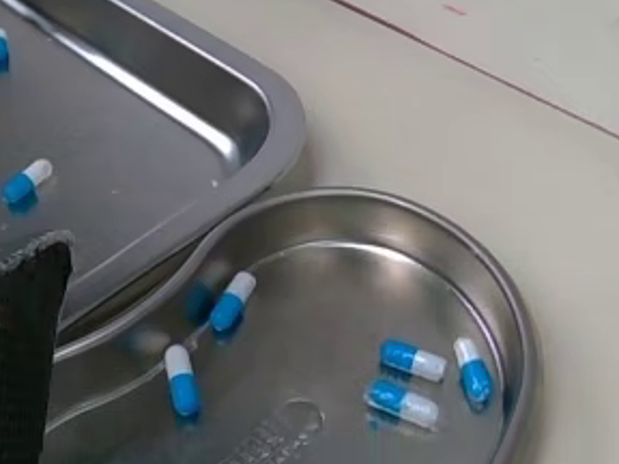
> The point at <314, 319> is how far from the camera? (in mm) Just the number.
265
> I want to know how far the point at <26, 252> is from the camera. (in mm) Just the number.
87
> Distance of the point at <54, 114> from the lens? (in mm) Just the number.
340
> What's the range from the camera to the point at <125, 93>? (in mm) Just the number.
350
> From this vantage point, how far off is the point at <295, 56>? (in mm) Just the number.
363
> Report the depth value at the point at <510, 142>. (in mm) Just the number.
321
> depth from camera for the point at <89, 183>
(in mm) Just the number.
312
